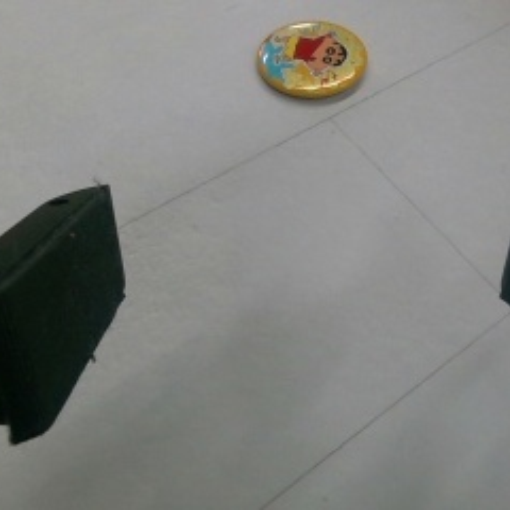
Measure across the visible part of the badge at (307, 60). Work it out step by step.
Physical size ≈ 4.2 cm
Edges: (258, 60), (366, 60)
Apparent size = 366 − 258 = 108 px
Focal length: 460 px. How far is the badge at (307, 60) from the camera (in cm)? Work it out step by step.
Distance = focal length × physical size ÷ apparent size = 460 × 4.2 ÷ 108 = 17.9 cm
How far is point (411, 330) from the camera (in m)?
0.14
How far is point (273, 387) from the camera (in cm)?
12.8
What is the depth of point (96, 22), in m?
0.20
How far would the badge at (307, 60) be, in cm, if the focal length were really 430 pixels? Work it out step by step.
Distance = focal length × physical size ÷ apparent size = 430 × 4.2 ÷ 108 = 16.7 cm
